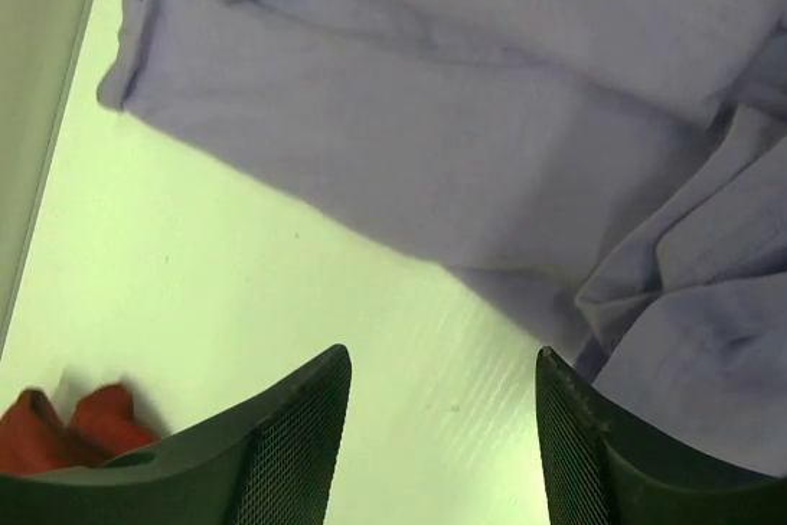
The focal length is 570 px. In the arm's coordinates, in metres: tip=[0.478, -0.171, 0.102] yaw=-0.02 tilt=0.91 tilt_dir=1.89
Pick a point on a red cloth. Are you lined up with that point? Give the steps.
Red cloth: pixel (36, 442)
Going straight down, the gripper lands at: (528, 327)
Gap right in the image ≈ -0.262 m
Gap up in the image ≈ -0.071 m
Image right, in the arm's axes = (cos(yaw), sin(yaw)) = (cos(-0.02), sin(-0.02)) = (1.000, -0.020)
Image up, in the arm's axes = (-sin(yaw), cos(yaw)) = (0.020, 1.000)
Move = gap right × image right + gap up × image up = -0.262 × (1.000, -0.020) + (-0.071) × (0.020, 1.000) = (-0.263, -0.066) m
Goal = tip + move = (0.478, -0.171) + (-0.263, -0.066) = (0.215, -0.237) m
Distance to move = √((-0.263)² + (-0.066)²) = 0.271 m
Lined up (within 0.02 m)? 0.271 ≥ 0.02, so no
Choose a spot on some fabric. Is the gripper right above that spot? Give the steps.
Fabric: pixel (652, 142)
Going straight down, the gripper lands at: (528, 327)
Gap right in the image ≈ 0.046 m
Gap up in the image ≈ 0.069 m
Image right, in the arm's axes = (cos(yaw), sin(yaw)) = (cos(-0.02), sin(-0.02)) = (1.000, -0.020)
Image up, in the arm's axes = (-sin(yaw), cos(yaw)) = (0.020, 1.000)
Move = gap right × image right + gap up × image up = 0.046 × (1.000, -0.020) + 0.069 × (0.020, 1.000) = (0.047, 0.068) m
Goal = tip + move = (0.478, -0.171) + (0.047, 0.068) = (0.525, -0.103) m
Distance to move = √(0.047² + 0.068²) = 0.083 m
Lined up (within 0.02 m)? 0.083 ≥ 0.02, so no
